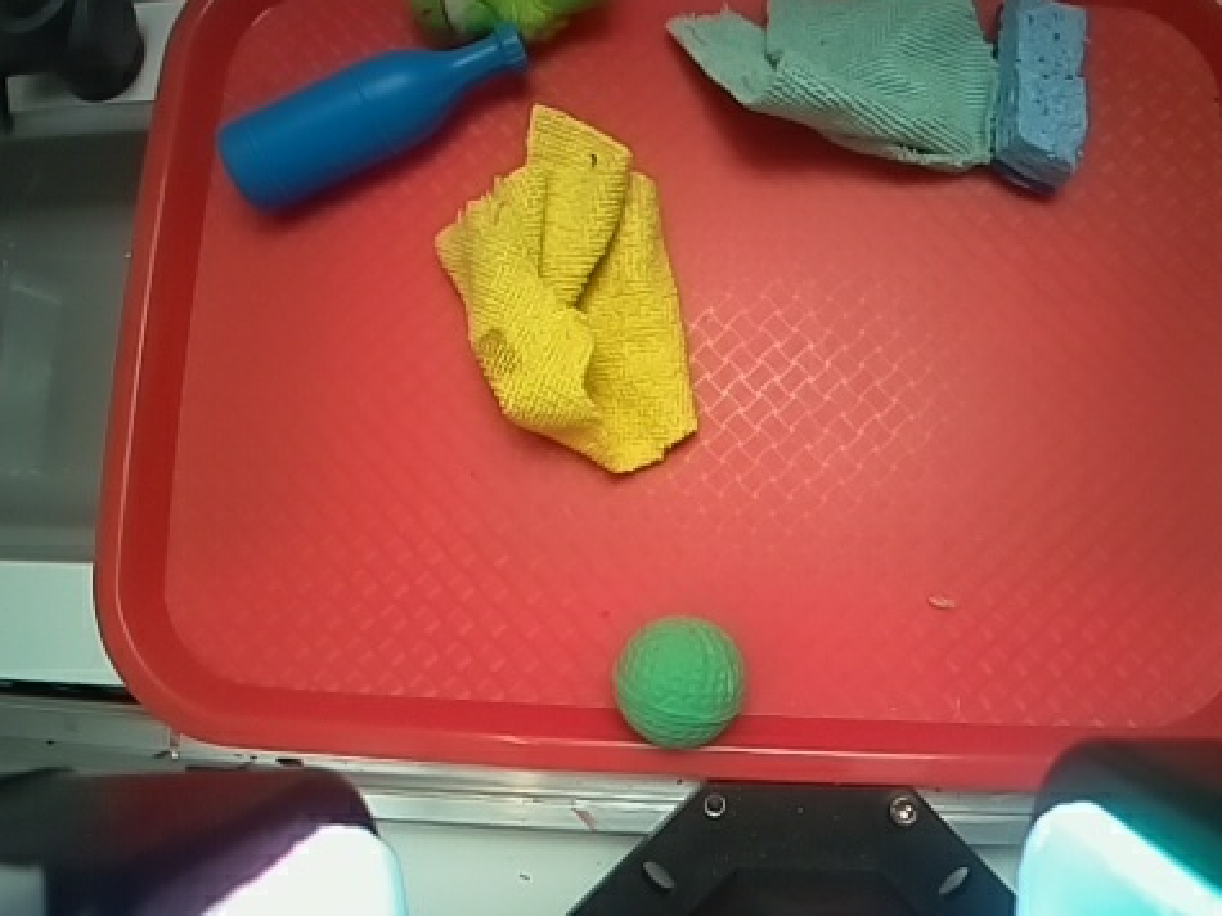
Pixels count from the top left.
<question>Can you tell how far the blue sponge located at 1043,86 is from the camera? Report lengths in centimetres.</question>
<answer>28.1 cm</answer>
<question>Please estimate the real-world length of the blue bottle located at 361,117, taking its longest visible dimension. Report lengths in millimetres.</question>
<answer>113 mm</answer>
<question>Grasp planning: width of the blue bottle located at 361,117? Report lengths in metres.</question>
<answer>0.035 m</answer>
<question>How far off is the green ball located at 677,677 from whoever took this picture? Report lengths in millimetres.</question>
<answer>257 mm</answer>
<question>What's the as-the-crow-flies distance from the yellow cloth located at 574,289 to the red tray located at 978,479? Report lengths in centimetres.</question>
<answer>15.0 cm</answer>
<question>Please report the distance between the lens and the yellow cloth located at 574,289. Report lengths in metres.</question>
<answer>0.278 m</answer>
